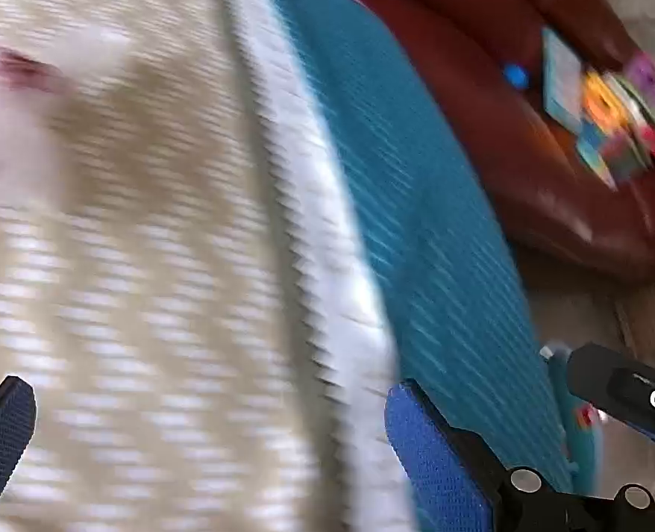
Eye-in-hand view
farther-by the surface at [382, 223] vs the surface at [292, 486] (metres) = 0.112
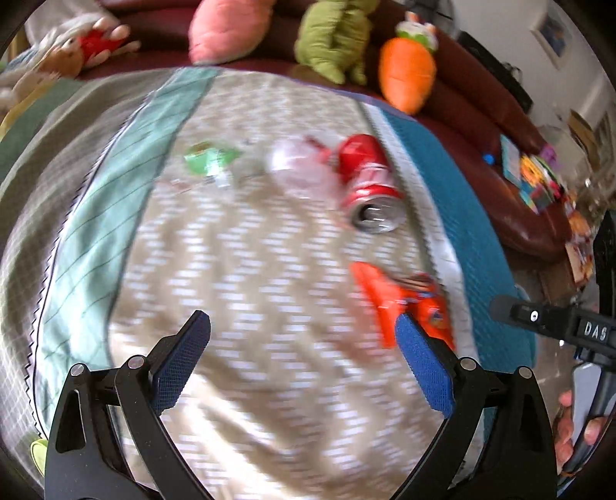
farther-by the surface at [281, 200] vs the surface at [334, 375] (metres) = 0.066
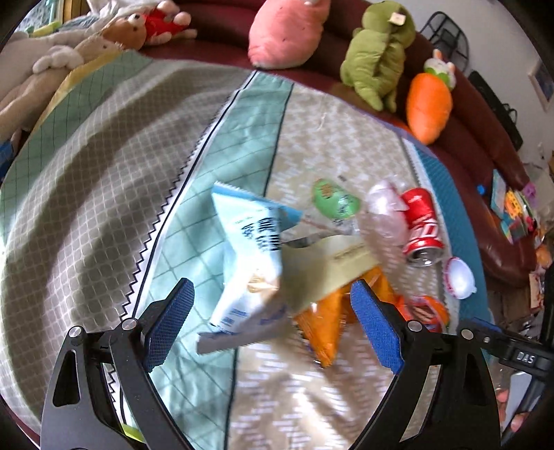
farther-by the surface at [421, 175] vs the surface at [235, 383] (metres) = 0.241
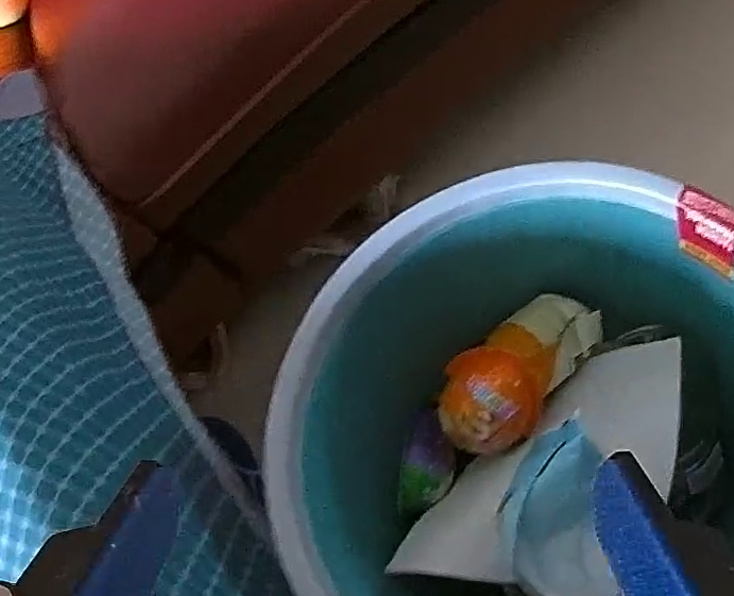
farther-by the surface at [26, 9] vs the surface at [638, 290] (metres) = 0.390
